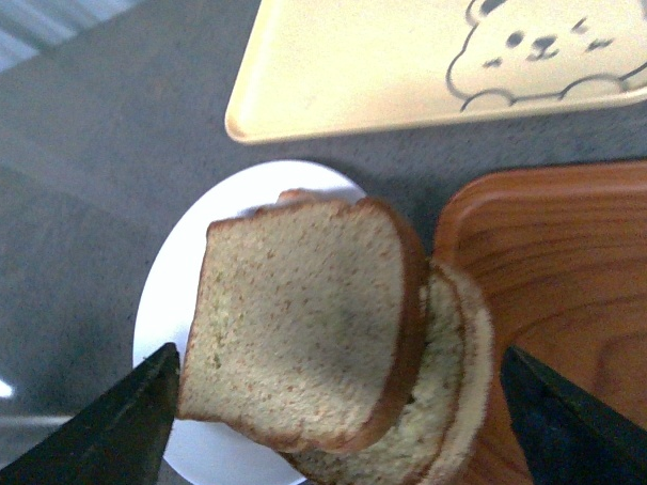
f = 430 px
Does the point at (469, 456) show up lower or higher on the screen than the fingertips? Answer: lower
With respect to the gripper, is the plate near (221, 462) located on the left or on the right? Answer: left
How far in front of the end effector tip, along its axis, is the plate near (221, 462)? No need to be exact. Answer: 8 cm
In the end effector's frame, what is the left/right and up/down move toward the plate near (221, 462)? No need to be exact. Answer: 6 cm left, 15 cm down
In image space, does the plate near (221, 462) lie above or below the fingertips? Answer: below
